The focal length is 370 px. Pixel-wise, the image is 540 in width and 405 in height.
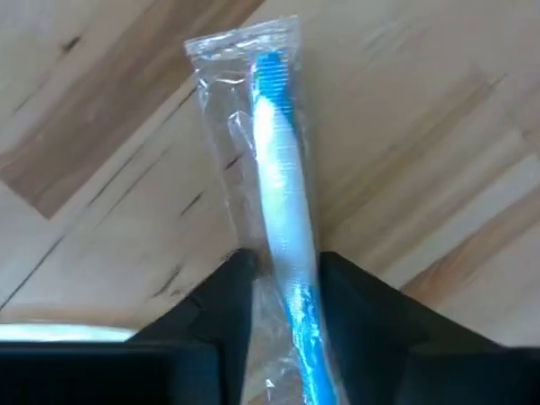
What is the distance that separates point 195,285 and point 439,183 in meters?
0.077

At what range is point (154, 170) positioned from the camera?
3.77 inches

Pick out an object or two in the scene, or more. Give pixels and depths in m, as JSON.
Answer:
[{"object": "blue-and-white toothbrush", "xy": [281, 170], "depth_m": 0.090}]

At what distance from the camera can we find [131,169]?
95 mm

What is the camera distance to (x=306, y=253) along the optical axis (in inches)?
3.72

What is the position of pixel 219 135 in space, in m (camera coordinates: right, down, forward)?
(-0.013, -0.017, 0.092)

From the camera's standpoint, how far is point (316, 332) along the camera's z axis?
98mm

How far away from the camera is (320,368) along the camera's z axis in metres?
0.099

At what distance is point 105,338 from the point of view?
0.109 metres

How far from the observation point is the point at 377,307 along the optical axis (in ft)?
0.230

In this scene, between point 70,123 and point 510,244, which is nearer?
point 70,123

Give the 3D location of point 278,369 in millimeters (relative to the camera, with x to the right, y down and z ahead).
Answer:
(2, 51, 110)

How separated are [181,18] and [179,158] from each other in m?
0.033

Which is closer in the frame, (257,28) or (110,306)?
(257,28)

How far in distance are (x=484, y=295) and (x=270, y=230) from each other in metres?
0.077

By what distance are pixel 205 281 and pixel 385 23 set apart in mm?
75

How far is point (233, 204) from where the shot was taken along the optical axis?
98 millimetres
